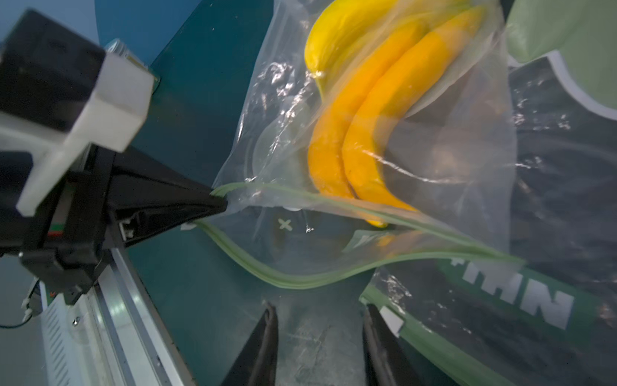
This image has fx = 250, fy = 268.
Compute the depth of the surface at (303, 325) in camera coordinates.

Roughly 192 millimeters from the viewpoint.

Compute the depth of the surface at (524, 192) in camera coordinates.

Roughly 145 millimeters from the viewpoint.

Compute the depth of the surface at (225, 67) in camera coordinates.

Roughly 414 millimeters from the viewpoint.

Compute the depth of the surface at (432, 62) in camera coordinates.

Roughly 174 millimeters from the viewpoint.

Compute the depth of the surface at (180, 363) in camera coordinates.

Roughly 228 millimeters from the viewpoint.

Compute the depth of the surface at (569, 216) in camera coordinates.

Roughly 133 millimeters from the viewpoint.

